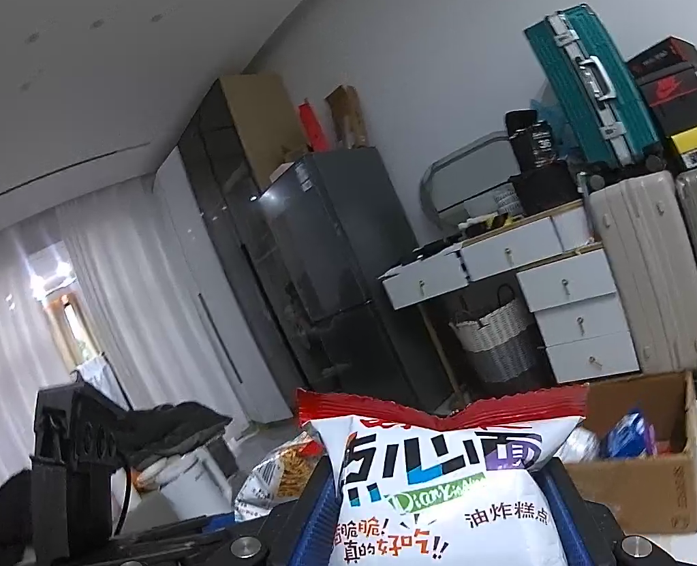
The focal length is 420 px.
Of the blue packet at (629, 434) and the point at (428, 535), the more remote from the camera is the blue packet at (629, 434).
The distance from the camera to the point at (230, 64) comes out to 2.65 metres.
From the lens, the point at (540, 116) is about 1.40 metres away.
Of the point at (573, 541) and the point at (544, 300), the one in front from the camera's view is the point at (573, 541).
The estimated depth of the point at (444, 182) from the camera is 2.14 metres.
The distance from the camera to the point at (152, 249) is 3.58 metres.
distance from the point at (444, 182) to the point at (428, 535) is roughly 2.20 metres
